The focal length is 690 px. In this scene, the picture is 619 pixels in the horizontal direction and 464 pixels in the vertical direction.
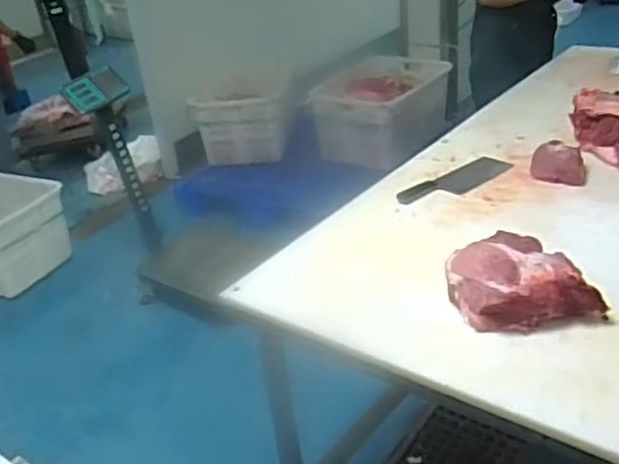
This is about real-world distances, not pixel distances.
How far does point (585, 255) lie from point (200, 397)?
1.229 m

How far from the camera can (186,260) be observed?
289.9 cm

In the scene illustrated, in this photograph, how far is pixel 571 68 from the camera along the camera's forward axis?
2.148m

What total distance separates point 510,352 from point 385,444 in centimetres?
73.7

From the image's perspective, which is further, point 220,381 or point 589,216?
point 220,381

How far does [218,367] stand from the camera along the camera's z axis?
2126 mm

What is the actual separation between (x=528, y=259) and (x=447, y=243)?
8.32 inches

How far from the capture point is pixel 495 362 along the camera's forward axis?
1111mm

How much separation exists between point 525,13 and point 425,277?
135.7 centimetres

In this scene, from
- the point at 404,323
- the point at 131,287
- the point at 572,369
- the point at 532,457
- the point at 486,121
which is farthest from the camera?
the point at 131,287

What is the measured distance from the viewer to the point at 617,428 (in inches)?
39.00

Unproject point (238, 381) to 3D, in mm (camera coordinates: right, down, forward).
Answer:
(-216, 458, 2096)

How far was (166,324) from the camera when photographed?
7.986 feet

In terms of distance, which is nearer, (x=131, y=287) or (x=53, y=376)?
(x=53, y=376)

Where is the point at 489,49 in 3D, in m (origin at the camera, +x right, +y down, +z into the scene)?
(0.621, -0.632, 2.380)

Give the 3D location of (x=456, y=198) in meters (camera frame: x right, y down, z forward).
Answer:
(0.336, -0.077, 1.578)

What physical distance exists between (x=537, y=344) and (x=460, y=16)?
1.914 meters

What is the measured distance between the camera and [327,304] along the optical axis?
4.209 ft

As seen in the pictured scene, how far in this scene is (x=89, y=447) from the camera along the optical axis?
1.974 m

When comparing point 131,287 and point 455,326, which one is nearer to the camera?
point 455,326

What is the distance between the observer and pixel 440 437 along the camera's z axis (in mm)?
1741

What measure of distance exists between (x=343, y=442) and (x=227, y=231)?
1500 millimetres

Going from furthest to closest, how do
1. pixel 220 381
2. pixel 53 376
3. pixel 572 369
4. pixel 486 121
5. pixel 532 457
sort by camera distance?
pixel 53 376
pixel 220 381
pixel 486 121
pixel 532 457
pixel 572 369
